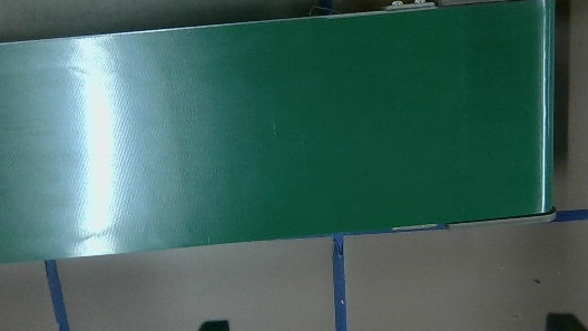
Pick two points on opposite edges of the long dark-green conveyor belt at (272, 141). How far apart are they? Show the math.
Physical span ≈ 14.9 cm
Opposite edges: (262, 23), (281, 237)
Span in pixels = √((281 − 262)² + (237 − 23)²) = 215 px
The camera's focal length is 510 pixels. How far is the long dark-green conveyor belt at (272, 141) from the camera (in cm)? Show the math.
Depth = focal length × physical span ÷ span in pixels = 510 × 14.9 ÷ 215 = 35.3 cm
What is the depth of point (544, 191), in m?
0.367
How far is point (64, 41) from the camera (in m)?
0.330
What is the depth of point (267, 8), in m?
0.395
